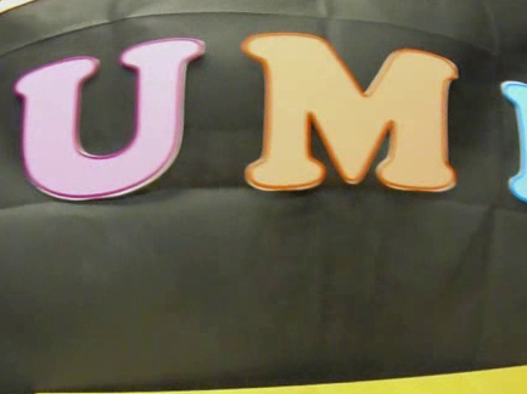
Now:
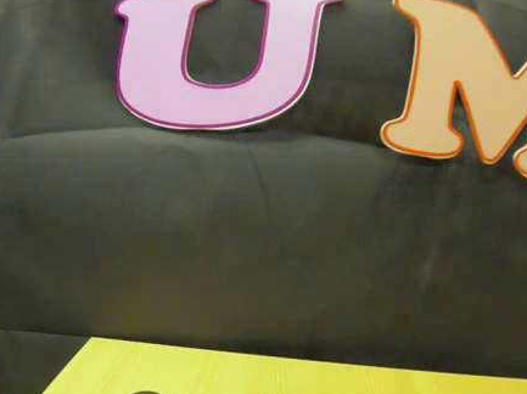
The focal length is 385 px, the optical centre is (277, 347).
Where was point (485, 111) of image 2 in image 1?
[340, 134]
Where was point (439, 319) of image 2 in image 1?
[340, 333]
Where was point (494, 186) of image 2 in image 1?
[366, 202]
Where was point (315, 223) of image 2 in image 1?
[205, 266]
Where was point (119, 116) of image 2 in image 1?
[30, 193]
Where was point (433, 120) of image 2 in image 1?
[293, 154]
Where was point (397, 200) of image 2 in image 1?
[277, 232]
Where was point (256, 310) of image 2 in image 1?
[170, 350]
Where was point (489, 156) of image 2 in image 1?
[352, 176]
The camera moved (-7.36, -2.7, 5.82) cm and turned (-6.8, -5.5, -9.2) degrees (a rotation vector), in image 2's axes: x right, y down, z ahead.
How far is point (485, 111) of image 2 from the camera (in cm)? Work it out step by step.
In image 1: (340, 134)
Lens distortion: too large to triangulate
Depth by eye: about 34.9 cm
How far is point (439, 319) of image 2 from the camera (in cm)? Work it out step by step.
In image 1: (340, 333)
Lens distortion: too large to triangulate
Depth by eye: about 52.9 cm
